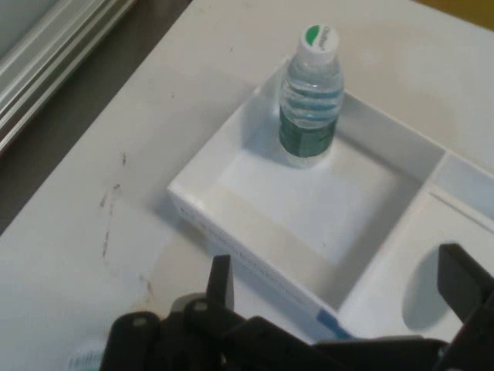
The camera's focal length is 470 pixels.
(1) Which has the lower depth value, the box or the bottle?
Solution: bottle
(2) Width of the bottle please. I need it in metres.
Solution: 0.058
